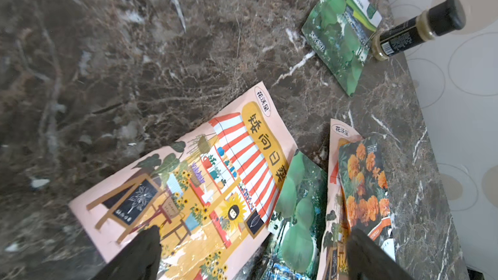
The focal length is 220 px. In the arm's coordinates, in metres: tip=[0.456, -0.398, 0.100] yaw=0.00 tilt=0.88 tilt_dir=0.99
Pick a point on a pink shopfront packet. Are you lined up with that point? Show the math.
Pink shopfront packet: pixel (198, 193)
Going straight down, the gripper lands at: (190, 214)
Error right in the image ~ 0.006 m
Error up in the image ~ 0.013 m
Image right, in the arm's axes = (cos(yaw), sin(yaw)) = (cos(0.00), sin(0.00)) = (1.000, 0.000)
Image up, in the arm's axes = (-sin(yaw), cos(yaw)) = (0.000, 1.000)
Move = error right * image right + error up * image up = 0.006 * (1.000, 0.000) + 0.013 * (0.000, 1.000) = (0.006, 0.013) m
Target = tip + move = (0.456, -0.398) + (0.006, 0.013) = (0.462, -0.385) m
Length of the move = sqrt(0.006**2 + 0.013**2) = 0.014 m
Lined up (within 0.02 m)? 0.014 < 0.02, so yes
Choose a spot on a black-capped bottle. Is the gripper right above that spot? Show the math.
Black-capped bottle: pixel (415, 30)
Going straight down, the gripper lands at: (190, 214)
Error right in the image ~ 0.280 m
Error up in the image ~ 0.205 m
Image right, in the arm's axes = (cos(yaw), sin(yaw)) = (cos(0.00), sin(0.00)) = (1.000, 0.000)
Image up, in the arm's axes = (-sin(yaw), cos(yaw)) = (0.000, 1.000)
Move = error right * image right + error up * image up = 0.280 * (1.000, 0.000) + 0.205 * (0.000, 1.000) = (0.280, 0.205) m
Target = tip + move = (0.456, -0.398) + (0.280, 0.205) = (0.736, -0.193) m
Length of the move = sqrt(0.280**2 + 0.205**2) = 0.347 m
Lined up (within 0.02 m)? 0.347 >= 0.02, so no
